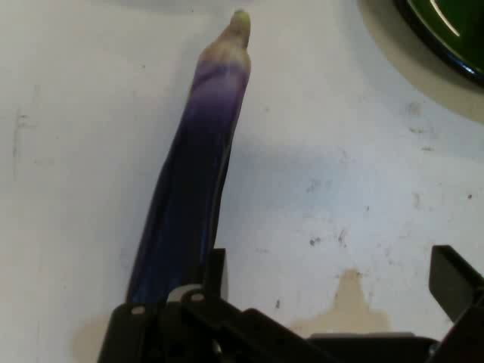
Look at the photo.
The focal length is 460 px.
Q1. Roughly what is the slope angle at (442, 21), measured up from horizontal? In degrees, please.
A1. About 22°.

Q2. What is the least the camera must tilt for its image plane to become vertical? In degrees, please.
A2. About 80°.

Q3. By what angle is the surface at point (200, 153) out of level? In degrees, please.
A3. About 3°.

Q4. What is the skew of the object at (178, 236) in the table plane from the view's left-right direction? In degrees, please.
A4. About 78°.

